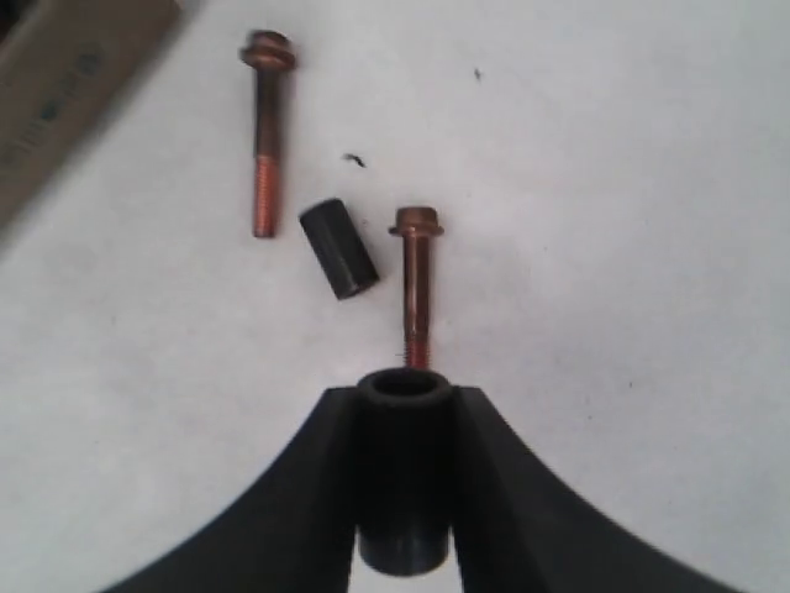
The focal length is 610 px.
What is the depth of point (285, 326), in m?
0.22
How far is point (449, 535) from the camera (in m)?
0.11
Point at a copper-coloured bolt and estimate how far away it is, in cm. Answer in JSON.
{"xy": [416, 282], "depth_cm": 21.0}
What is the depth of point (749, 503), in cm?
21.6
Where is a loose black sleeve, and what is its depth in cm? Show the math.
Location: (340, 247)
Edge pixels: (317, 204), (361, 292)
Apparent span = sqrt((361 - 317)^2 + (292 - 204)^2) = 98 px
Actual span: about 3.4 cm
Distance from the camera = focal length * actual span / apparent span = 610 * 3.4 / 98 = 21.2 cm
